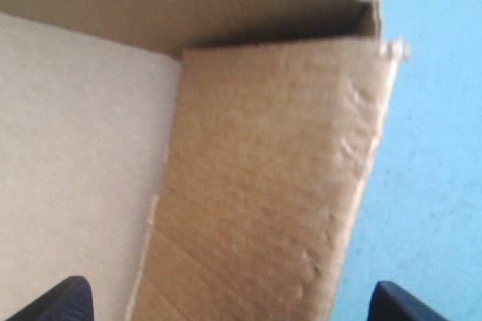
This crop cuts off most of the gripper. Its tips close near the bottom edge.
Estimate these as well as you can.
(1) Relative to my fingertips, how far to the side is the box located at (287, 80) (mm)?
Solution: 16 mm right.
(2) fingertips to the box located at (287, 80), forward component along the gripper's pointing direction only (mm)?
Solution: 24 mm more.
